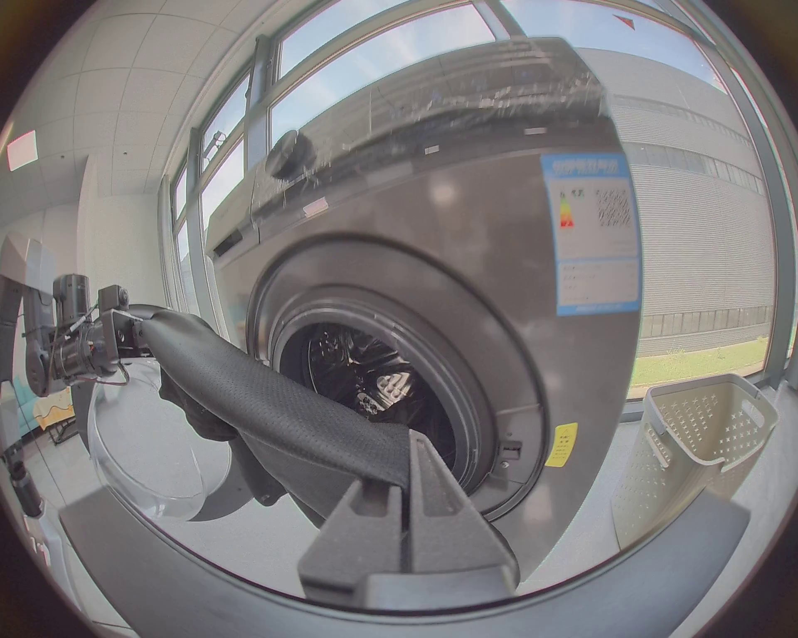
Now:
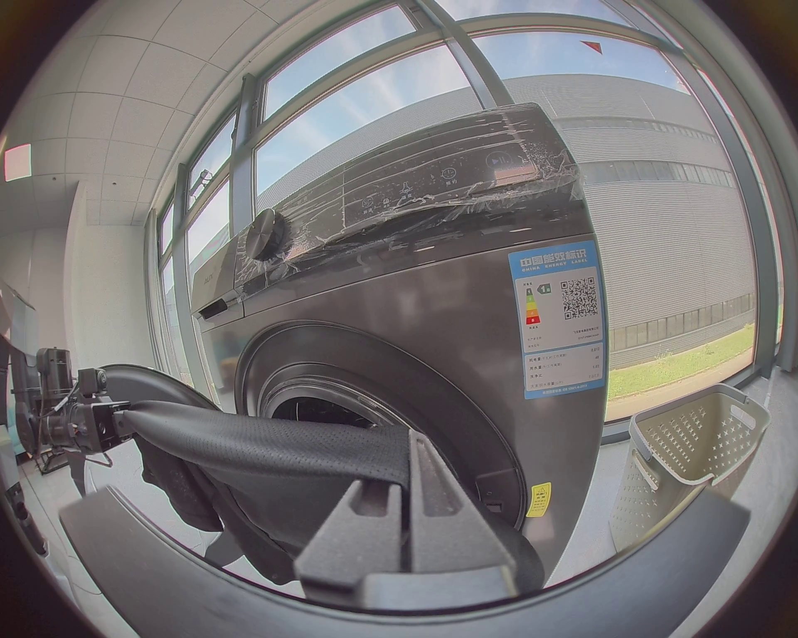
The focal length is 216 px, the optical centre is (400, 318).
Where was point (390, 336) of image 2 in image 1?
[413, 242]
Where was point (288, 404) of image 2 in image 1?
[302, 333]
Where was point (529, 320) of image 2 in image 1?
[563, 224]
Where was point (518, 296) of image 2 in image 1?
[551, 198]
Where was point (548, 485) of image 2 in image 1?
[573, 426]
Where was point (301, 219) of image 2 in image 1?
[324, 134]
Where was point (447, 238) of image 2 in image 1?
[477, 139]
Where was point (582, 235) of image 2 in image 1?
[613, 147]
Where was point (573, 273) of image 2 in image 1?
[606, 182]
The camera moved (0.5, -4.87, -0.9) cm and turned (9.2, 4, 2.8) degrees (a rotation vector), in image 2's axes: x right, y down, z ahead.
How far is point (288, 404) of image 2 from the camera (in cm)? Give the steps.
Match in image 1: (302, 333)
Lens distortion: too large to triangulate
Estimated depth ≈ 26.7 cm
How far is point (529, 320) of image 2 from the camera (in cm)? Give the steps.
Match in image 1: (563, 224)
Lens distortion: too large to triangulate
Estimated depth ≈ 14.0 cm
